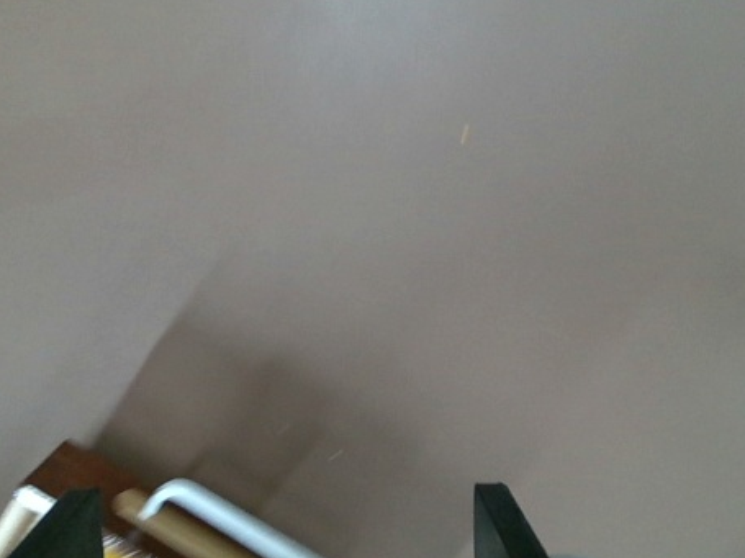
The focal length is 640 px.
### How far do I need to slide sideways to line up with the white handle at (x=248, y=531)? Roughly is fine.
5 cm to the left.

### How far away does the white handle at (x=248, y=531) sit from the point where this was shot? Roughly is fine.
46 cm.

